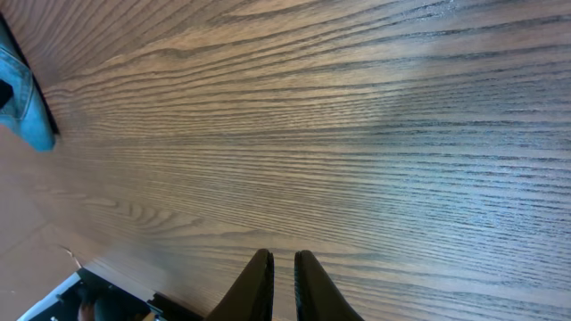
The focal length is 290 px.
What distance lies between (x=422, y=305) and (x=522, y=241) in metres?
0.08

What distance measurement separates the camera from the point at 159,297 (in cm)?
50.2

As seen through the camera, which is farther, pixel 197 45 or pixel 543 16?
pixel 197 45

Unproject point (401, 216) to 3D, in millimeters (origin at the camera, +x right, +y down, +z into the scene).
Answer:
(69, 33, 168)

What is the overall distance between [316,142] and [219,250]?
188 mm

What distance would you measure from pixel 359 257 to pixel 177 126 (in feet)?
0.57

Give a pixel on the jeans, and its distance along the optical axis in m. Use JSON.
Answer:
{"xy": [21, 106], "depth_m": 0.357}

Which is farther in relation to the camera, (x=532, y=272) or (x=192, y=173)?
(x=192, y=173)

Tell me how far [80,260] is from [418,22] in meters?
0.90

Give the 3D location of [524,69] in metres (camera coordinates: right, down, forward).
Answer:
(0.092, -0.034, 0.109)

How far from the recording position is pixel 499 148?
12.6 cm

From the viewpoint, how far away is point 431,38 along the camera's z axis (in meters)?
0.12

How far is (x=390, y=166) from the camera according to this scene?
0.515ft

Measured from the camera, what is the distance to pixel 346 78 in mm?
147

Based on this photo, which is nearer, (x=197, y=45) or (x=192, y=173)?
(x=197, y=45)

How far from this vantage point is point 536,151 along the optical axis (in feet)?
0.39

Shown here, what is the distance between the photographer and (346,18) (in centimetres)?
13.3

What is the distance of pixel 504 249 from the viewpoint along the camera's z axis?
5.70 inches
